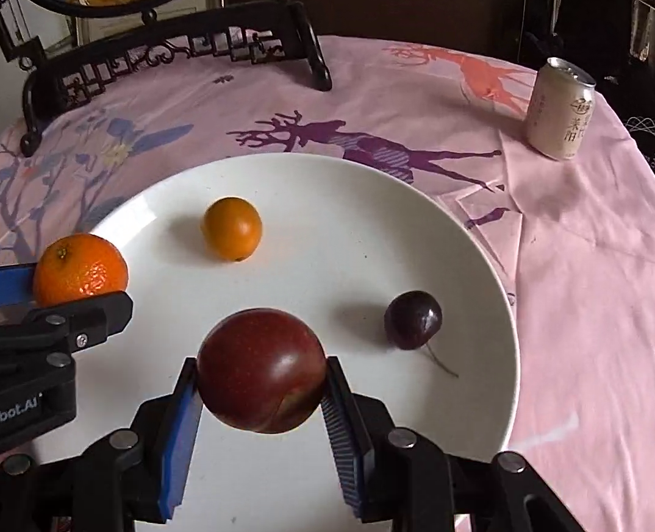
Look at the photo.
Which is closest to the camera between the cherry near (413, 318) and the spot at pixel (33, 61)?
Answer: The cherry near (413, 318)
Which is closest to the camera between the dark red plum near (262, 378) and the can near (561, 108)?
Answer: The dark red plum
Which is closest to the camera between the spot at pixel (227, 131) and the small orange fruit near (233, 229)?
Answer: The small orange fruit near (233, 229)
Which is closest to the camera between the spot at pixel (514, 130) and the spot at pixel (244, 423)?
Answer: The spot at pixel (244, 423)
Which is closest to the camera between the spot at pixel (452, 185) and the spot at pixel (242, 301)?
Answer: The spot at pixel (242, 301)
